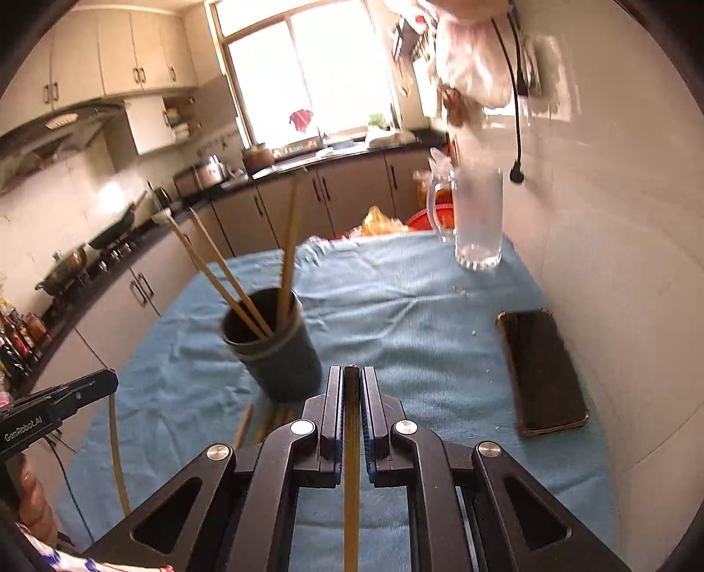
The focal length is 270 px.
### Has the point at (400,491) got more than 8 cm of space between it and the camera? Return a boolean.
true

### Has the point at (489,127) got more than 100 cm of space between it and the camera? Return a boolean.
false

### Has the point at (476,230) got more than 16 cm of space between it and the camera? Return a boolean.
true

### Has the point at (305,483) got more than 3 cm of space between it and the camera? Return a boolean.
true

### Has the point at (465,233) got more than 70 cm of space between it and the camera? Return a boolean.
false

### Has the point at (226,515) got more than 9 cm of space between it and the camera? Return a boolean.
false

